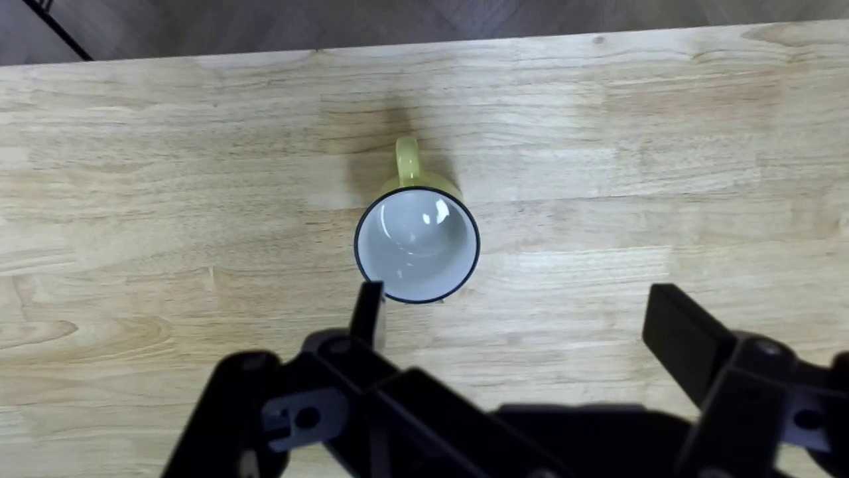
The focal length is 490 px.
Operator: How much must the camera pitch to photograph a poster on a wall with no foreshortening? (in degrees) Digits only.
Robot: 70
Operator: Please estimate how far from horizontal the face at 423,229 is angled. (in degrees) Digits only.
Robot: 12
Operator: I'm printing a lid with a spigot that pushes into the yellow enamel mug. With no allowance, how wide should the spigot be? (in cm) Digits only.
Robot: 8.8
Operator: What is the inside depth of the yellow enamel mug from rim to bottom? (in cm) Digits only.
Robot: 8.2
